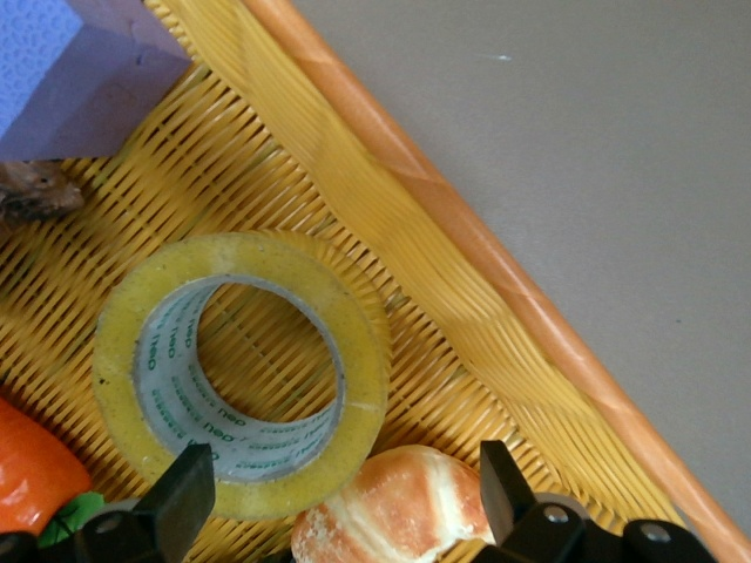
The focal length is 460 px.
Confirm or deny: the tape is wider than 9 centimeters. Answer yes or no.
Answer:
Yes.
How far do you reckon the purple block at (x=87, y=65) is from the tape at (x=275, y=468)? Round it. Reply in plain English.
Answer:
A string stretched from the purple block at (x=87, y=65) to the tape at (x=275, y=468) would measure 16 centimeters.
